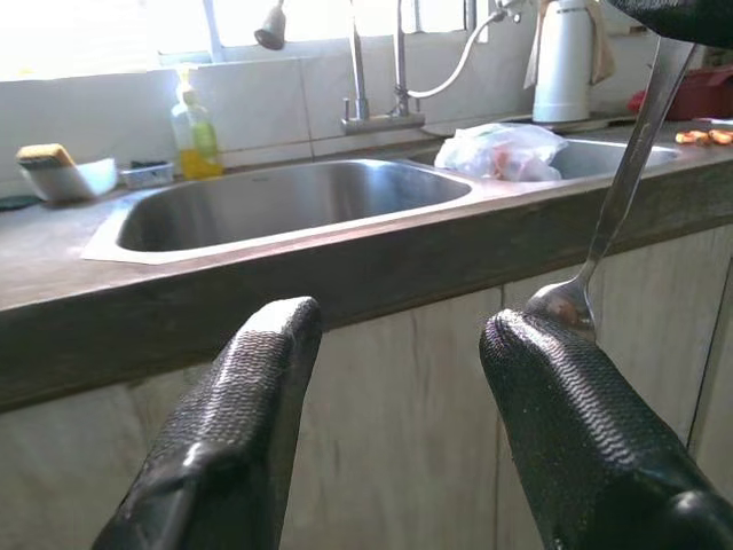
<question>open gripper how much for the soap bottle seen at 195,132?</question>
<answer>6.5 cm.</answer>
<question>What would the soap bottle seen at 195,132 measure tip to tip?</question>
<answer>18.1 cm.</answer>
<question>Which is further into the scene, the soap bottle seen at 195,132 or the spoon handle seen at 668,60?</question>
<answer>The soap bottle.</answer>
